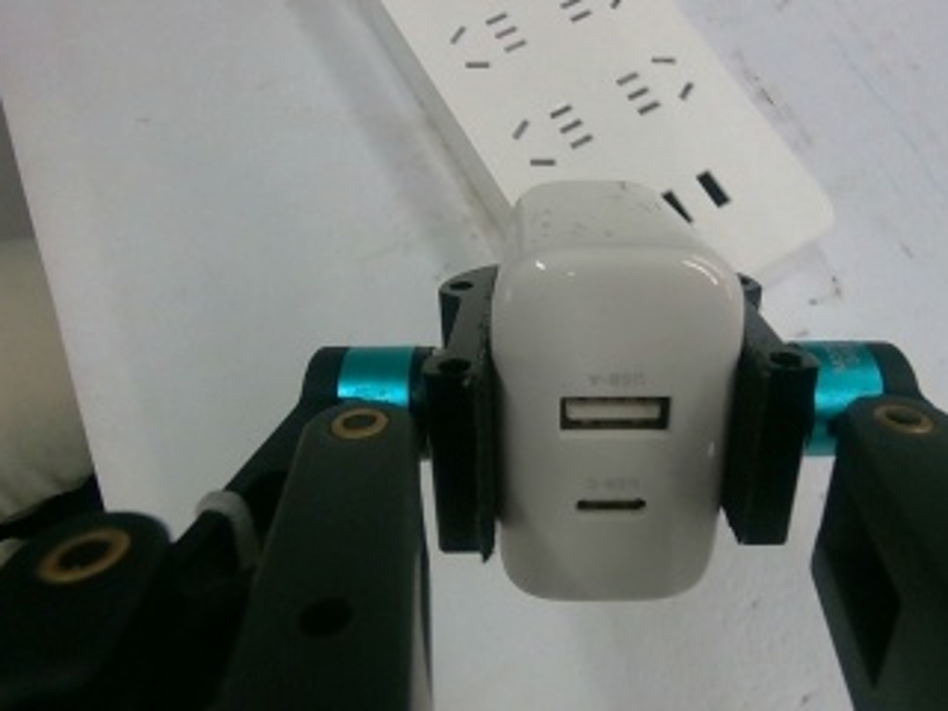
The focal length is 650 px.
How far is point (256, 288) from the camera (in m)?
0.216
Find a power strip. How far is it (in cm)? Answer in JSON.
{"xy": [576, 90], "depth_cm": 20.6}
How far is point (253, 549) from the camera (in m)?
0.071
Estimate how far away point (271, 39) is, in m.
0.246
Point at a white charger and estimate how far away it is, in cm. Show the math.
Location: (617, 294)
Opposite edges: (499, 389), (730, 389)
Size in the image = 730 - 499 = 231 px
Actual size ~ 3.1 cm
Distance from the camera = focal length * actual size / size in the image = 650 * 3.1 / 231 = 8.7 cm
